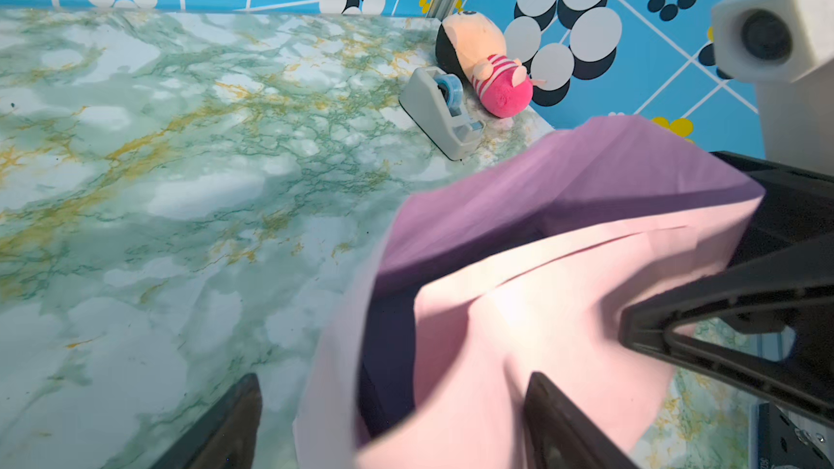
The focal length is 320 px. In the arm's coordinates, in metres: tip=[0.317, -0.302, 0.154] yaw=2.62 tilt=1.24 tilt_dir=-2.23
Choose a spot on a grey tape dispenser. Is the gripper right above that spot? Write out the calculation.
Grey tape dispenser: at (431, 99)
Where the gripper would land: (305, 458)
Error right in the image ≈ 0.089 m
Error up in the image ≈ 0.333 m
Image right, in the arm's axes = (cos(yaw), sin(yaw)) = (cos(2.62), sin(2.62)) = (-0.867, 0.498)
Image up, in the arm's axes = (-sin(yaw), cos(yaw)) = (-0.498, -0.867)
Move = error right × image right + error up × image up = 0.089 × (-0.867, 0.498) + 0.333 × (-0.498, -0.867) = (-0.243, -0.244) m
Target = tip + move = (0.317, -0.302) + (-0.243, -0.244) = (0.074, -0.546) m
Length of the move = √((-0.243)² + (-0.244)²) = 0.344 m
Lined up (within 0.02 m)? 0.344 ≥ 0.02, so no
